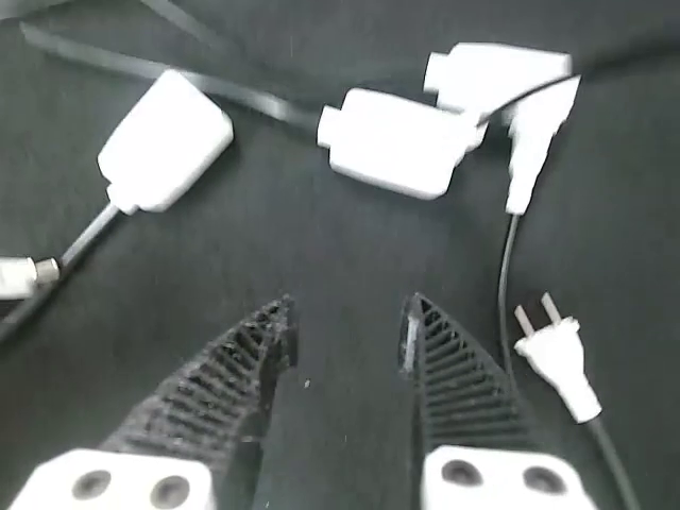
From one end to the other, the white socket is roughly 5.9cm.
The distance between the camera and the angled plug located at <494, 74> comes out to 18.5cm.
